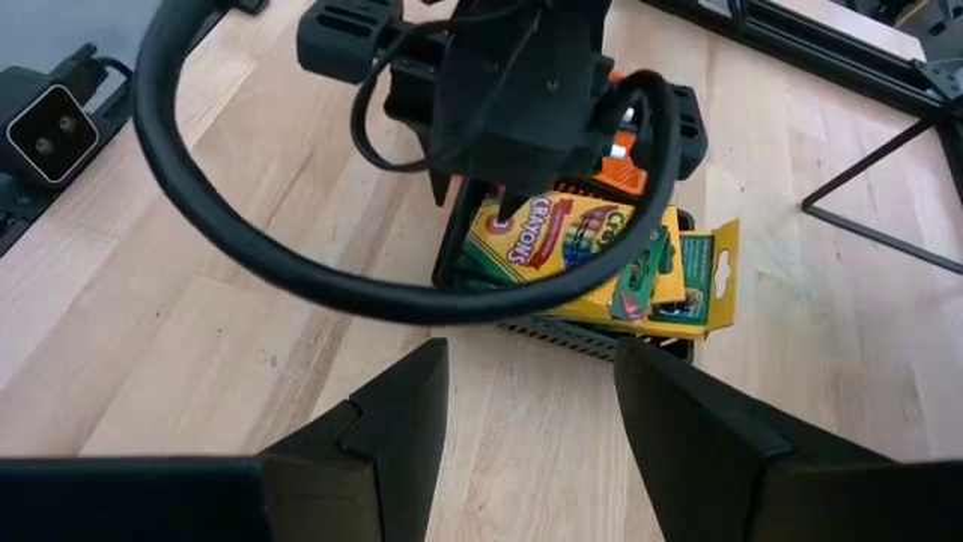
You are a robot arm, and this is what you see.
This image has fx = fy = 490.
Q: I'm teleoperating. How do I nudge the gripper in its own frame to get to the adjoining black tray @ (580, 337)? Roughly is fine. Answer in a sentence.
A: Using the gripper's own axes, the move from the fingertips to the adjoining black tray @ (580, 337) is 5 cm right, 8 cm down and 17 cm forward.
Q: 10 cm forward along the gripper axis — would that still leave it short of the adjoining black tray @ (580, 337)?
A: Yes.
